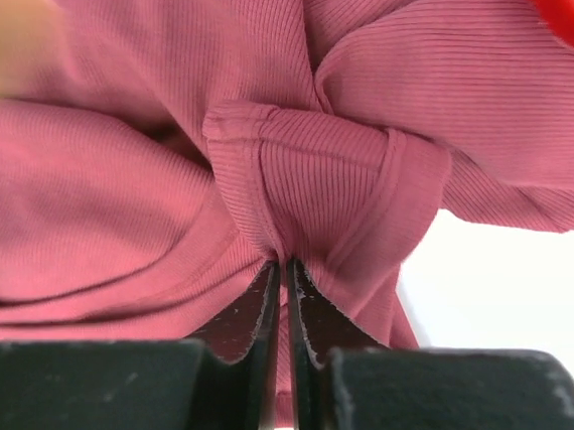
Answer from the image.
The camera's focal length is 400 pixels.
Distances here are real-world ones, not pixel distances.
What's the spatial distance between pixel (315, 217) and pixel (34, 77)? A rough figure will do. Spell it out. Twelve centimetres
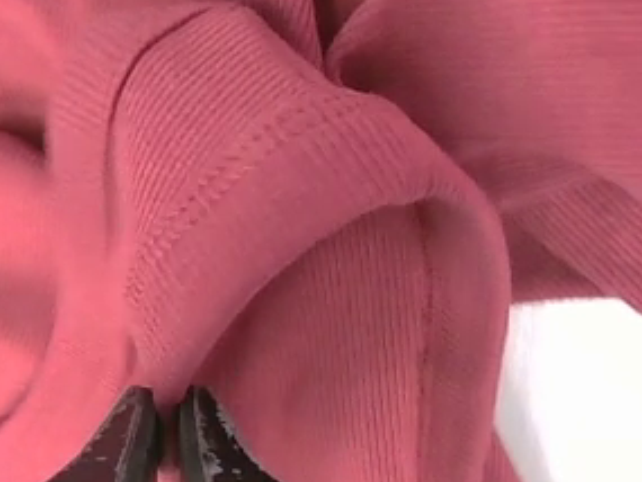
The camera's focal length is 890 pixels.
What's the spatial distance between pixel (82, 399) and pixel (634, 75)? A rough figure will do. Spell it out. Thirteen centimetres
